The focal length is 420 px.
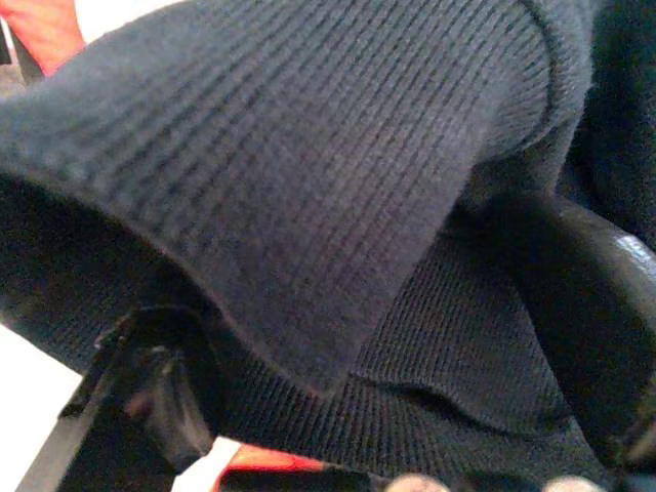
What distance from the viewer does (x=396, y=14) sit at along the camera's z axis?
5.8 cm

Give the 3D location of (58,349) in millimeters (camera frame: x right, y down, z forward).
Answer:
(-49, 20, 76)

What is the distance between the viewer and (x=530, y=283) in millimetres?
81

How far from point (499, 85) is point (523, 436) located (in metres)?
0.067

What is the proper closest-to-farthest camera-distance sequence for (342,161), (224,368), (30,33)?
1. (342,161)
2. (224,368)
3. (30,33)

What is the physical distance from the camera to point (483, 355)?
0.089 m

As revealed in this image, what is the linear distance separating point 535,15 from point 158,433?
0.286 ft

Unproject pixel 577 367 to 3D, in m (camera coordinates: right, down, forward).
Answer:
(0.039, 0.020, 0.066)

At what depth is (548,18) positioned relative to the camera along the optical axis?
0.211 ft

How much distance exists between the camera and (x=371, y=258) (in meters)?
0.055

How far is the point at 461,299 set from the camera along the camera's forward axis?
0.310 ft

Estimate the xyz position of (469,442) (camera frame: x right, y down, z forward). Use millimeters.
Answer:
(28, 39, 81)

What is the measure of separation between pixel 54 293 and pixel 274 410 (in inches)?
1.82

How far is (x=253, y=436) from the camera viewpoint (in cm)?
7.8

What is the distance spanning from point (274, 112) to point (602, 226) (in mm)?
57

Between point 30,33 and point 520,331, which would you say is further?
point 30,33

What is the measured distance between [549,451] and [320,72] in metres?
0.082

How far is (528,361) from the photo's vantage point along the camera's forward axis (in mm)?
90

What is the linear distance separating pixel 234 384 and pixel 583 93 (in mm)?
85

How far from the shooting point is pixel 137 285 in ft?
0.260

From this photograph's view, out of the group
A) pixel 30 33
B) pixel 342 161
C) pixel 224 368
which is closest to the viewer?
pixel 342 161

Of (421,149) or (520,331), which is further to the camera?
(520,331)

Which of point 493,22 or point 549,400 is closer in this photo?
point 493,22
